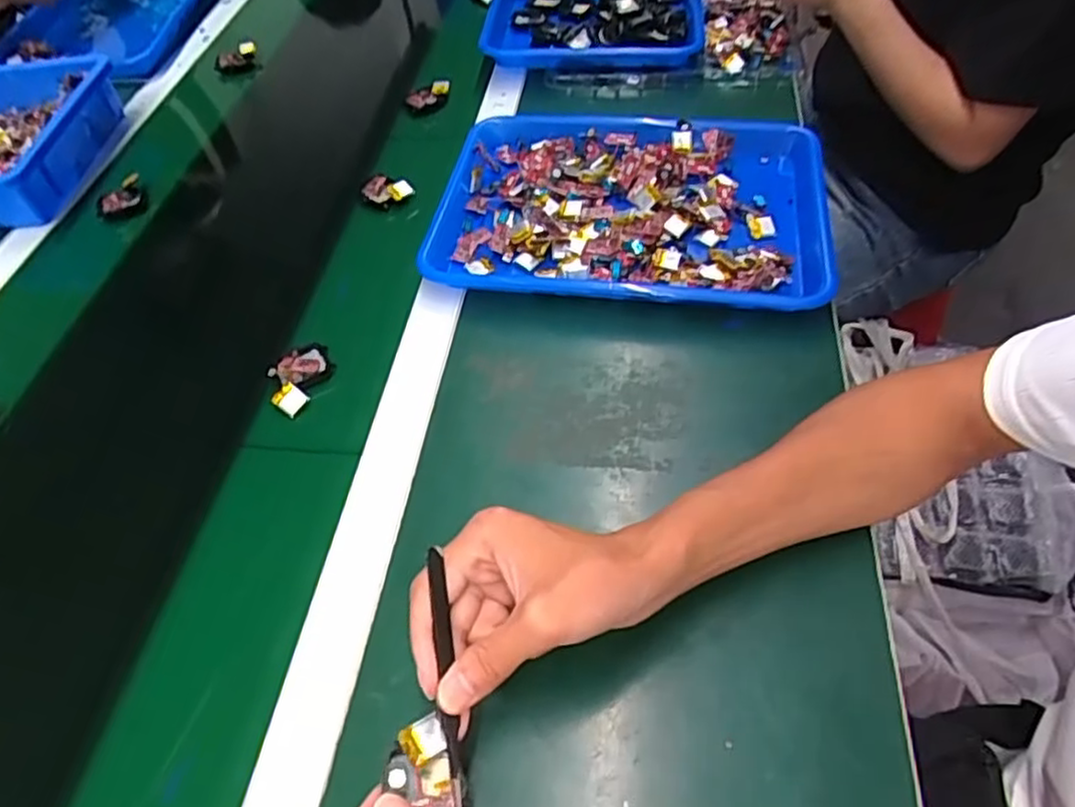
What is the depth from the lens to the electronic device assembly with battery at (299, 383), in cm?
55.9
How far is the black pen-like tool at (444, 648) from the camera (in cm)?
35.1
